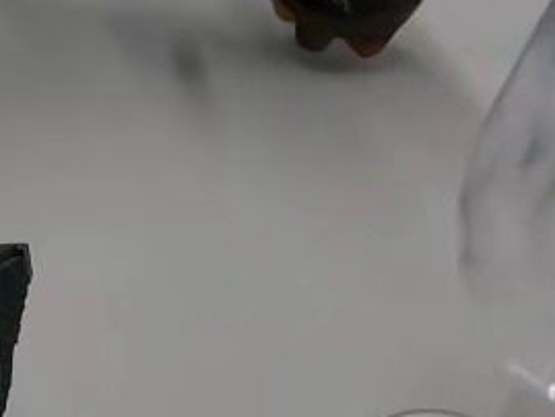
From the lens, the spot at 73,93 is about 12.7 inches away.
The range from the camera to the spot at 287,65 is 14.1 inches.
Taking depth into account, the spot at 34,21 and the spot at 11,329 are 11.3 inches apart.
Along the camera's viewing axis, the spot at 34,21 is 13.9 inches out.
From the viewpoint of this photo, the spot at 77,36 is 13.8 inches away.
